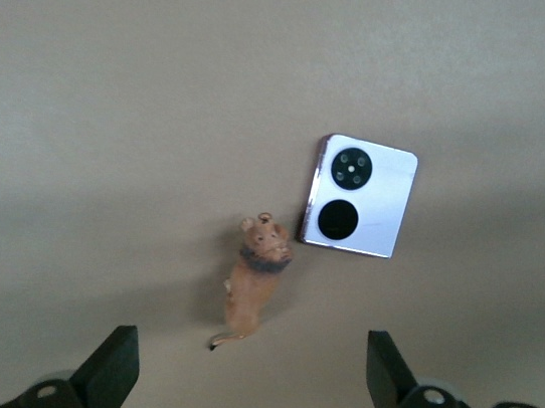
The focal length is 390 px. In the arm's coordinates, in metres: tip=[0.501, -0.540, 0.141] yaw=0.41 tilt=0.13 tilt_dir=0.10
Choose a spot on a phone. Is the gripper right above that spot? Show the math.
Phone: pixel (362, 180)
Spot straight below the gripper: (244, 282)
Error right in the image ≈ 0.090 m
Error up in the image ≈ 0.062 m
Image right, in the arm's axes = (cos(yaw), sin(yaw)) = (cos(0.41), sin(0.41)) = (0.917, 0.399)
Image up, in the arm's axes = (-sin(yaw), cos(yaw)) = (-0.399, 0.917)
Move = error right × image right + error up × image up = 0.090 × (0.917, 0.399) + 0.062 × (-0.399, 0.917) = (0.058, 0.093) m
New position = tip + move = (0.501, -0.540) + (0.058, 0.093) = (0.559, -0.447) m
Distance to move = √(0.058² + 0.093²) = 0.110 m
Lined up (within 0.02 m)? 0.110 ≥ 0.02, so no
